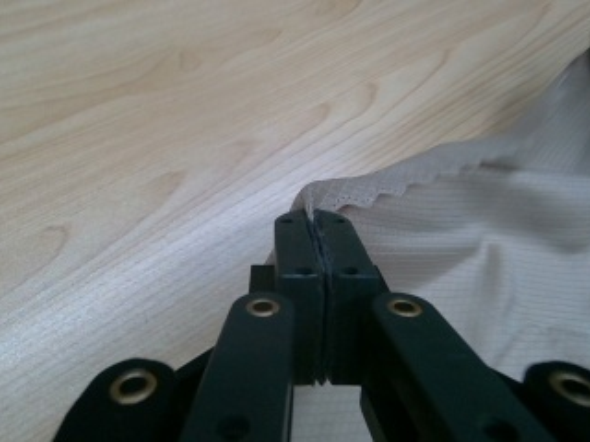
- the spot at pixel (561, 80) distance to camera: 21.4 centimetres.
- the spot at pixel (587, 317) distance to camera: 17.8 centimetres.
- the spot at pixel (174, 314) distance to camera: 14.2 centimetres.
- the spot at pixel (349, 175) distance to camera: 18.8 centimetres.
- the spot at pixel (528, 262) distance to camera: 18.6 centimetres.
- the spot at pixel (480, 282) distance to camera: 17.5 centimetres.
